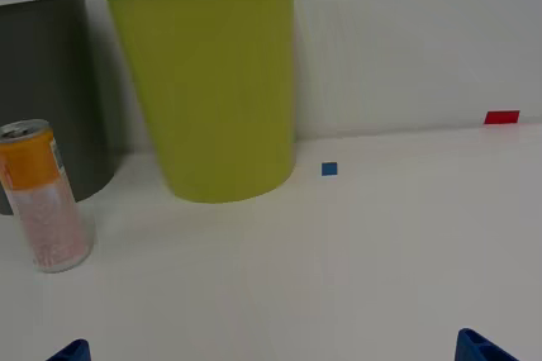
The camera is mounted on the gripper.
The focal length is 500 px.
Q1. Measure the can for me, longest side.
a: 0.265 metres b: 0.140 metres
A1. b

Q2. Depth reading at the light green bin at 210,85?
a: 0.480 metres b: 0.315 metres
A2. a

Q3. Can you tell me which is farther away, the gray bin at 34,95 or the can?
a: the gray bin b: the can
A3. a

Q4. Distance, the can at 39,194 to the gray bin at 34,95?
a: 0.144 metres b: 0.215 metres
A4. a

